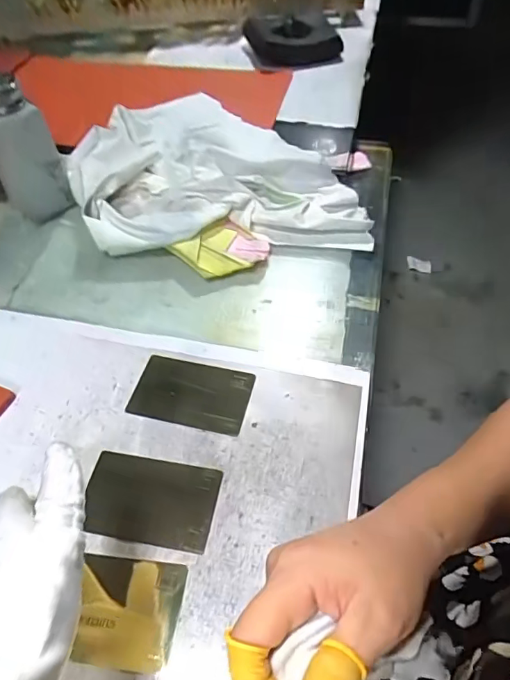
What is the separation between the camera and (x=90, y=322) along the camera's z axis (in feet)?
1.34

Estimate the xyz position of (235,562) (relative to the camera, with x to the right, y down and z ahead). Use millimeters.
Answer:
(-11, 129, 283)

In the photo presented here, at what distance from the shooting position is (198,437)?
1.099ft

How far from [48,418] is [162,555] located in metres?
0.13

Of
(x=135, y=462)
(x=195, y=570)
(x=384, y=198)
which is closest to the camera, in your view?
(x=195, y=570)

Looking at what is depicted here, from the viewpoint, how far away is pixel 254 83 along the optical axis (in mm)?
684

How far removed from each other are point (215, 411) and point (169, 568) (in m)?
0.11

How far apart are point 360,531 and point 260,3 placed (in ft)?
2.64

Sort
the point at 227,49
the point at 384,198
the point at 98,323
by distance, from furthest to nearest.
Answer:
1. the point at 227,49
2. the point at 384,198
3. the point at 98,323

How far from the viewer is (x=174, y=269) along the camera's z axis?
17.71 inches

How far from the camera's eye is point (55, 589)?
178 mm

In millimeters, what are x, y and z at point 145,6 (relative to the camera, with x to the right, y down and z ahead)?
(-170, -519, 756)

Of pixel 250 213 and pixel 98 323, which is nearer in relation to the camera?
pixel 98 323

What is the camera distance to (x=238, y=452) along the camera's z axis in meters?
0.33

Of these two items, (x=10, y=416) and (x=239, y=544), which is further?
(x=10, y=416)

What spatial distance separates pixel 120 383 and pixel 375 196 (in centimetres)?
33.5

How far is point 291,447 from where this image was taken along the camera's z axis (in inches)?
12.82

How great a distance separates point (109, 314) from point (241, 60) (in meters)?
0.51

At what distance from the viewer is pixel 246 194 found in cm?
48.3

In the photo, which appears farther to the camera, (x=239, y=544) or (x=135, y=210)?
(x=135, y=210)

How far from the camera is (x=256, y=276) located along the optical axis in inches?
17.29

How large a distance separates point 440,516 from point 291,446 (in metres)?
0.11

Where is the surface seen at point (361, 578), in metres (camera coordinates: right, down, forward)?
(0.046, 0.103, 0.210)
